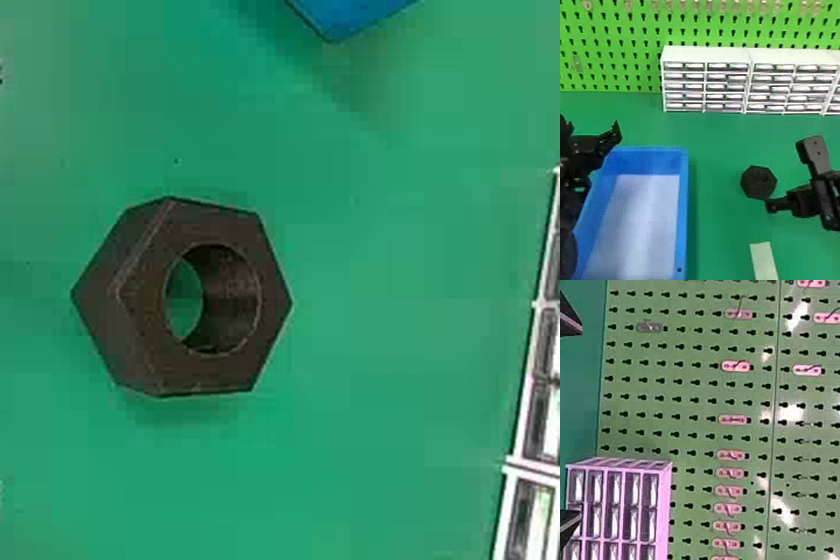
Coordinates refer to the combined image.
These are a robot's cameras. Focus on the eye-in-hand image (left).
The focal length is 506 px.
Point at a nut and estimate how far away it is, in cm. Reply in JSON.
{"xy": [143, 315], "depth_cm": 20.2}
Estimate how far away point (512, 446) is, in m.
0.494
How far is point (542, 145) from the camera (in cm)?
54.0
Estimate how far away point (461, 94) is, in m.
0.442
